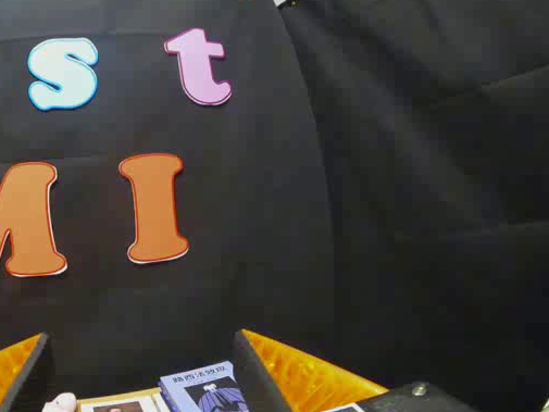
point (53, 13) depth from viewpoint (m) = 0.73
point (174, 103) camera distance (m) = 0.91
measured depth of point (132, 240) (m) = 0.81
